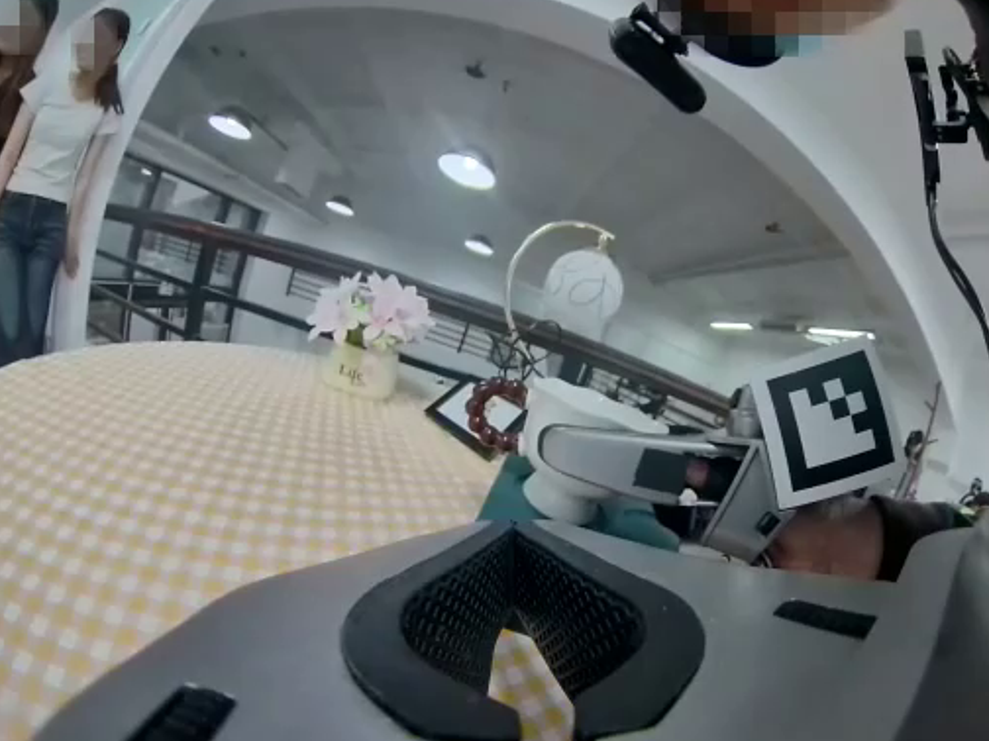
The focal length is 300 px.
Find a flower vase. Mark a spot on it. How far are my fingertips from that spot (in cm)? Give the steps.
Where the fingertips would meet: at (528, 514), depth ≈ 11.0 cm
Flower vase: at (365, 373), depth ≈ 42.2 cm
Forward = object depth - fingertip depth = 42.2 - 11.0 = 31.2 cm
Right of the fingertips ≈ -22.2 cm
Down from the fingertips ≈ -6.1 cm
Straight-line distance = sqrt(forward^2 + right^2 + down^2) = sqrt(31.2^2 + (-22.2)^2 + (-6.1)^2) = 38.8 cm
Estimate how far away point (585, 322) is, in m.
0.446
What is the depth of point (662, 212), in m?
3.179
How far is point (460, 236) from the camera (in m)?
4.866
